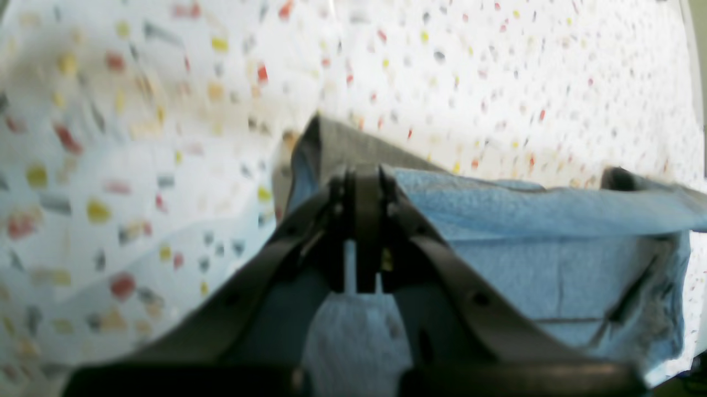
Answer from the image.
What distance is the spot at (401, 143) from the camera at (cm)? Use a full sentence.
The camera is separated from the spot at (401, 143) by 27.0 centimetres.

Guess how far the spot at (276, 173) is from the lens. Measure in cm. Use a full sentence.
The spot at (276, 173) is at a depth of 22.4 centimetres.

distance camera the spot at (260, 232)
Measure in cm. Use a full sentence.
From the lens, the spot at (260, 232) is about 21.9 centimetres away.

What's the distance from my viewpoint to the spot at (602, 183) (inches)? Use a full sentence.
The spot at (602, 183) has a depth from the camera of 15.8 inches.

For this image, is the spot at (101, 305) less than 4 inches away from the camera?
Nope

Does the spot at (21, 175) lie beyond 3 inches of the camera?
Yep

